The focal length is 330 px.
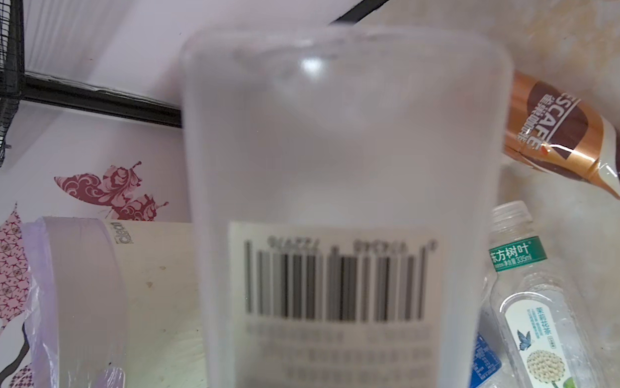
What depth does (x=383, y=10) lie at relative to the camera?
0.424 metres

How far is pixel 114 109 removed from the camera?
2.261 feet

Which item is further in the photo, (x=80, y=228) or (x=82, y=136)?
(x=82, y=136)

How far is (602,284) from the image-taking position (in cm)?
25.0

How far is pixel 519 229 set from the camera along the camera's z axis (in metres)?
0.263

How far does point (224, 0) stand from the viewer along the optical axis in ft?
1.576

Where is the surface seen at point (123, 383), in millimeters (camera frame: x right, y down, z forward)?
(-196, 188, 356)

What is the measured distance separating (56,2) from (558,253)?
639 millimetres

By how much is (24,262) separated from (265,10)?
0.545 metres

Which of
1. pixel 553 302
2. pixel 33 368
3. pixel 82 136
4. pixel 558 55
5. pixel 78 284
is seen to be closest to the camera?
pixel 553 302

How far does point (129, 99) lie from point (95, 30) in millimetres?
191

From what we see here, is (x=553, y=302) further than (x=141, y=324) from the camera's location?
No

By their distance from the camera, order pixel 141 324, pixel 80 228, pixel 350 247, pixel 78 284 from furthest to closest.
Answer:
pixel 80 228
pixel 141 324
pixel 78 284
pixel 350 247

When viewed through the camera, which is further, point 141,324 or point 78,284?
point 141,324

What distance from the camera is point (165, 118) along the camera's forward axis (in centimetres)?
75.1

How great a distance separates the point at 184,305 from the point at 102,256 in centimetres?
10.0

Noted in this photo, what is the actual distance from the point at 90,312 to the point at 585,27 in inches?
20.04

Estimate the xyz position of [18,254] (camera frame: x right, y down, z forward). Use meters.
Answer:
(-0.474, 0.095, 0.575)

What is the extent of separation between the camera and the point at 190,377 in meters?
0.419

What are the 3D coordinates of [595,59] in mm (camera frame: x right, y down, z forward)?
(233, -102, 263)

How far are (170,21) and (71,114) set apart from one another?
29.5cm

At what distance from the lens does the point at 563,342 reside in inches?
8.73

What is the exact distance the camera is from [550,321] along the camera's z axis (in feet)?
0.748
